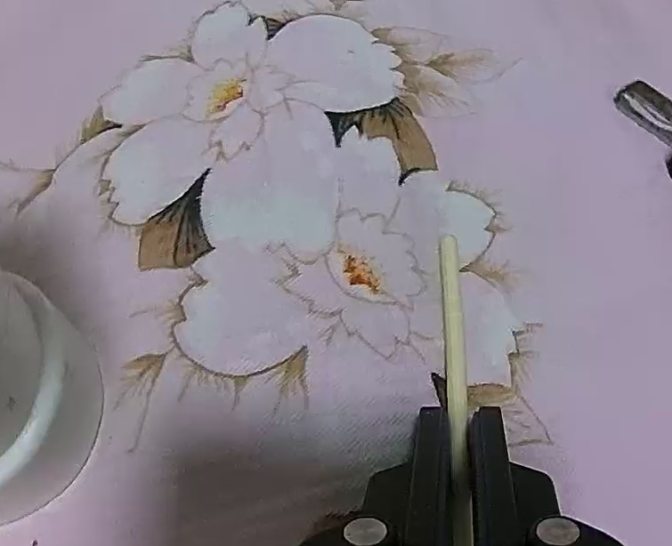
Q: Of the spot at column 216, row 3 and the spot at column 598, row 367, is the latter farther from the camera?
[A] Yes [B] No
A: [B]
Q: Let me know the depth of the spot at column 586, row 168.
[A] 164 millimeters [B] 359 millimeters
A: [A]
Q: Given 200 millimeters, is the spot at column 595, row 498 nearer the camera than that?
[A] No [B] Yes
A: [B]
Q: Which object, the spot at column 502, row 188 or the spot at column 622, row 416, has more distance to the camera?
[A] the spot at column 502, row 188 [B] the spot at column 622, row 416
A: [A]
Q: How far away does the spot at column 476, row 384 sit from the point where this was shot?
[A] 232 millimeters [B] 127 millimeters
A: [B]
